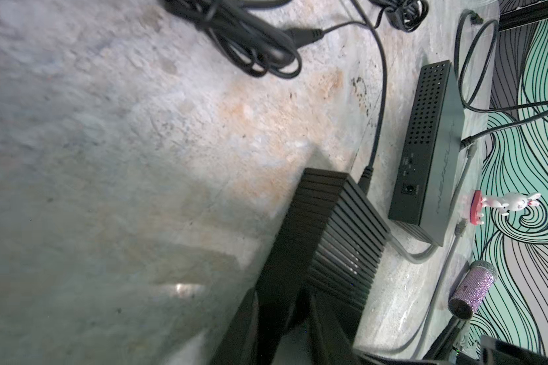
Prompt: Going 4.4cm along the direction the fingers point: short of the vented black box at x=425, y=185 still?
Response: Yes

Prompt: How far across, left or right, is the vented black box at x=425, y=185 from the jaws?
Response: 13cm right

